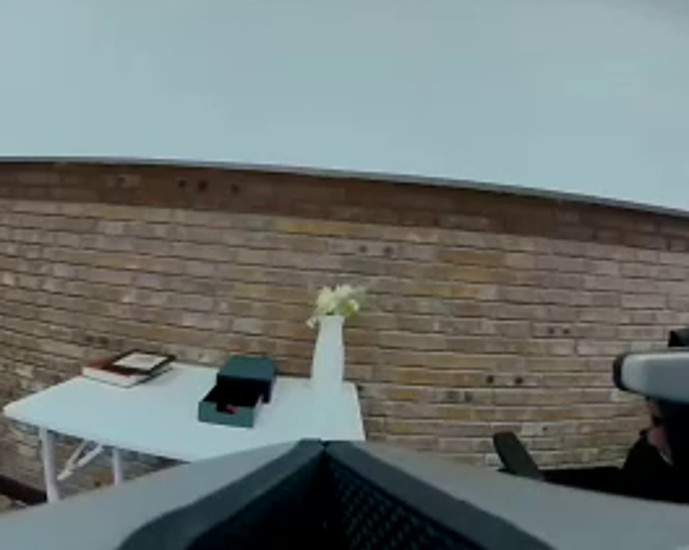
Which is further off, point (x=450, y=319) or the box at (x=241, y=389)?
Point (x=450, y=319).
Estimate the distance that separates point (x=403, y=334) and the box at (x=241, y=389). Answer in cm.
I get 57.3 cm.
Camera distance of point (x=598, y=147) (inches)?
About 46.8 in.
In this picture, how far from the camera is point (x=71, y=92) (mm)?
Point (x=71, y=92) sits about 1141 mm away.
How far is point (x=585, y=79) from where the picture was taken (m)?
It's roughly 1.180 m from the lens.
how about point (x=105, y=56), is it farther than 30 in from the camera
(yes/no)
Yes.
